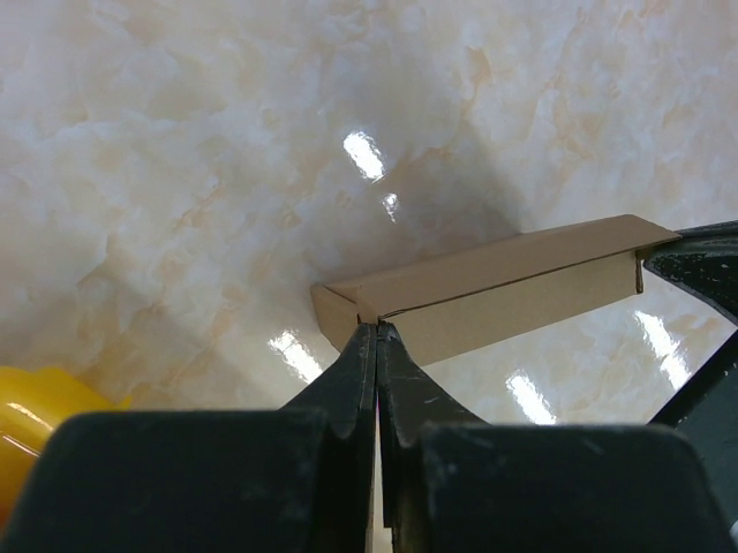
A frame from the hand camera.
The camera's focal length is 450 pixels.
Along the camera's viewing axis, pixel [641, 395] is 32.2 centimeters out.
Of pixel [390, 164] and pixel [614, 301], the camera is farther from pixel [390, 164].
The camera sees pixel [442, 66] at a depth of 24.2 centimeters.
The camera sees pixel [185, 181] at a depth of 20.8 centimeters.
The image puts pixel [108, 100] at a depth of 19.4 centimeters.
The image puts pixel [100, 386] at a depth of 20.7 centimeters.
